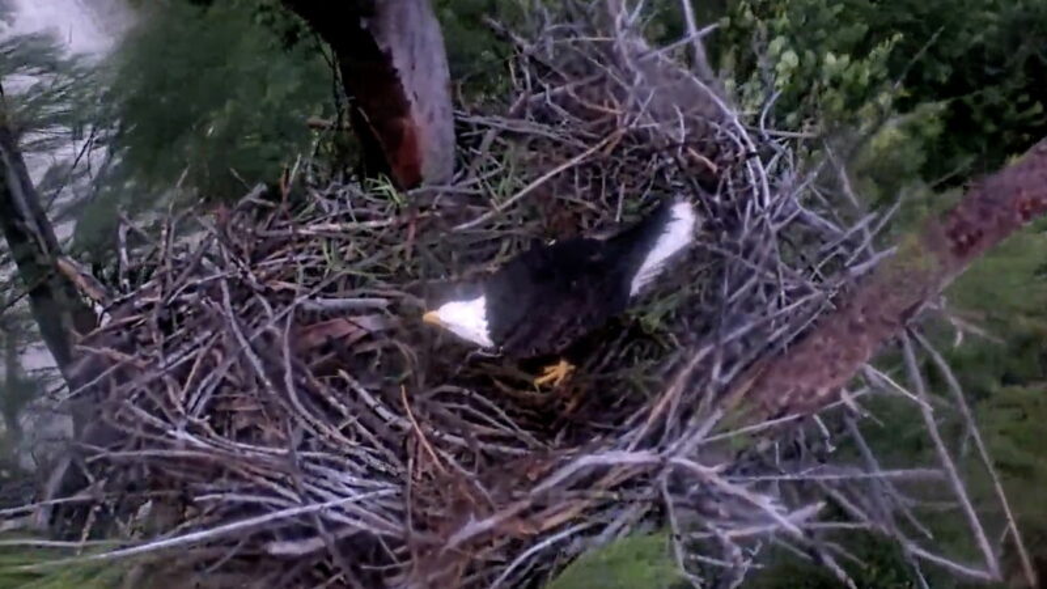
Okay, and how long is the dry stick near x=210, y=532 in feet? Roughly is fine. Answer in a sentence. Lengthwise, the dry stick near x=210, y=532 comes in at around 3 ft.
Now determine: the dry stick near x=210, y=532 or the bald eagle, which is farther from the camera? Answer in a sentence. Comparing how far the dry stick near x=210, y=532 and the bald eagle are from the camera, the farther is the bald eagle.
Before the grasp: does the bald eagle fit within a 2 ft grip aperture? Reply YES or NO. YES
